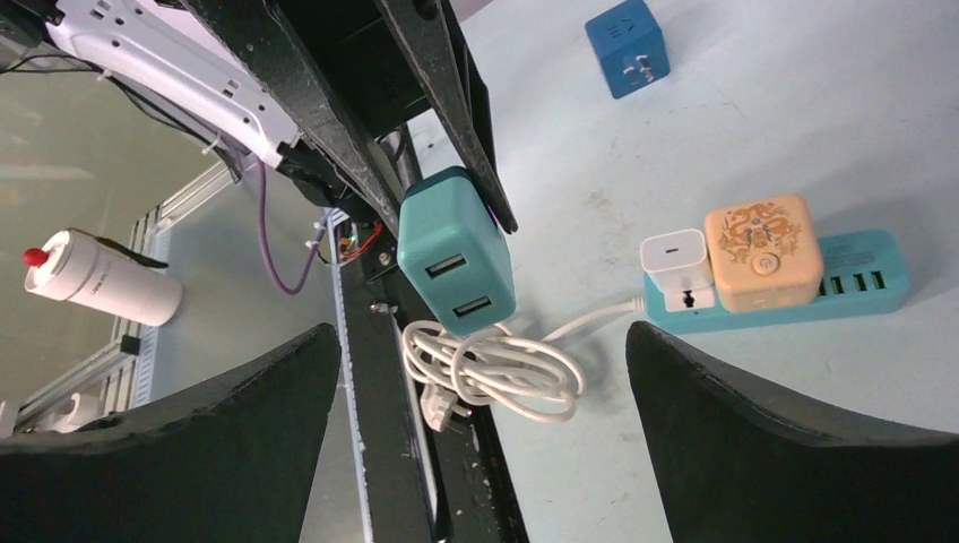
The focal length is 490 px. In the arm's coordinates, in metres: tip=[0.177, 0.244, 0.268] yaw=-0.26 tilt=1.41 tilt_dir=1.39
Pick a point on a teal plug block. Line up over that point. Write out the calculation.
Teal plug block: at (454, 251)
Spot straight below the gripper: (650, 452)
Error right in the image ≈ 0.000 m
Error up in the image ≈ 0.018 m
Image right, in the arm's axes = (cos(yaw), sin(yaw)) = (cos(-0.26), sin(-0.26)) = (0.966, -0.257)
Image up, in the arm's axes = (-sin(yaw), cos(yaw)) = (0.257, 0.966)
Move = error right · image right + error up · image up = 0.000 · (0.966, -0.257) + 0.018 · (0.257, 0.966) = (0.005, 0.017) m
Goal = tip + move = (0.177, 0.244) + (0.005, 0.017) = (0.182, 0.261) m
Length of the move = √(0.005² + 0.017²) = 0.018 m
Lined up before the move (within 0.02 m)? 0.018 < 0.02, so yes
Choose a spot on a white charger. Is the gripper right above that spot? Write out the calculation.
White charger: at (674, 255)
Spot straight below the gripper: (650, 452)
Error right in the image ≈ 0.050 m
Error up in the image ≈ 0.113 m
Image right, in the arm's axes = (cos(yaw), sin(yaw)) = (cos(-0.26), sin(-0.26)) = (0.966, -0.257)
Image up, in the arm's axes = (-sin(yaw), cos(yaw)) = (0.257, 0.966)
Move = error right · image right + error up · image up = 0.050 · (0.966, -0.257) + 0.113 · (0.257, 0.966) = (0.077, 0.096) m
Goal = tip + move = (0.177, 0.244) + (0.077, 0.096) = (0.254, 0.340) m
Length of the move = √(0.077² + 0.096²) = 0.123 m
Lined up (within 0.02 m)? 0.123 ≥ 0.02, so no
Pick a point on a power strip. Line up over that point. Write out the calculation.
Power strip: at (864, 287)
Spot straight below the gripper: (650, 452)
Error right in the image ≈ 0.154 m
Error up in the image ≈ 0.082 m
Image right, in the arm's axes = (cos(yaw), sin(yaw)) = (cos(-0.26), sin(-0.26)) = (0.966, -0.257)
Image up, in the arm's axes = (-sin(yaw), cos(yaw)) = (0.257, 0.966)
Move = error right · image right + error up · image up = 0.154 · (0.966, -0.257) + 0.082 · (0.257, 0.966) = (0.170, 0.040) m
Goal = tip + move = (0.177, 0.244) + (0.170, 0.040) = (0.347, 0.284) m
Length of the move = √(0.170² + 0.040²) = 0.175 m
Lined up before the move (within 0.02 m)? 0.175 ≥ 0.02, so no
